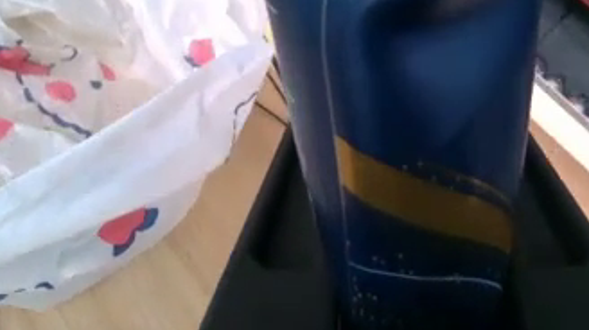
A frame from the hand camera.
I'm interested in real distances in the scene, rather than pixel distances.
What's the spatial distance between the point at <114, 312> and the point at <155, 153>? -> I'd say 8.8cm.
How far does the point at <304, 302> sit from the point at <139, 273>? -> It's about 22.8cm.
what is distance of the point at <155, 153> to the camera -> 21.5cm, roughly.
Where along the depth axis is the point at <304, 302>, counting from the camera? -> Around 7.5cm.
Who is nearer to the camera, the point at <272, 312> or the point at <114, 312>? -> I'd say the point at <272, 312>.
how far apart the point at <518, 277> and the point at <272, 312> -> ~3.2cm
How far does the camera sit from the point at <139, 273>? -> 28.8cm or so.
